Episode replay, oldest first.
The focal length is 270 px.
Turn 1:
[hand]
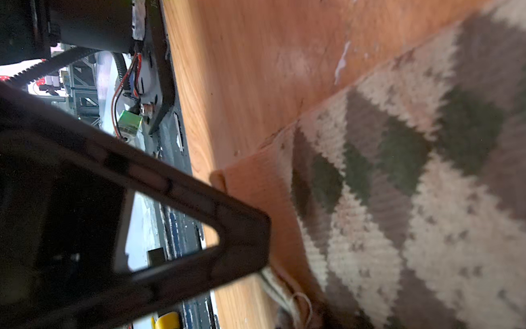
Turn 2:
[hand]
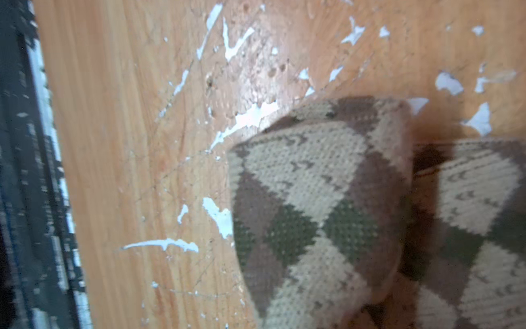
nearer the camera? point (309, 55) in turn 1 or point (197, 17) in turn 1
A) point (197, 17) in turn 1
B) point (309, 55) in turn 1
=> B
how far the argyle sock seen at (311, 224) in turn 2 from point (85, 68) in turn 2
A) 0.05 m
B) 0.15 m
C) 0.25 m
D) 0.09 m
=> B
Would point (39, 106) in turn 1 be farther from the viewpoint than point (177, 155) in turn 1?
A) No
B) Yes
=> A
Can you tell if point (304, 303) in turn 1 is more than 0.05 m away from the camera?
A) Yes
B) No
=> A
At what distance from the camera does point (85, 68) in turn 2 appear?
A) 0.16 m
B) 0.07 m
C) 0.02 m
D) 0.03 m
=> A
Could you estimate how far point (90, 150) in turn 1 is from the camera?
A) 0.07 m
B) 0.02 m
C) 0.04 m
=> A
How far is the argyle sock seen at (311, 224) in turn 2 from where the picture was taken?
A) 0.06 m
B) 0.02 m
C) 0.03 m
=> A
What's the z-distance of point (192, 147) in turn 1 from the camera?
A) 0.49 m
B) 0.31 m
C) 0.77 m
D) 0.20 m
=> D
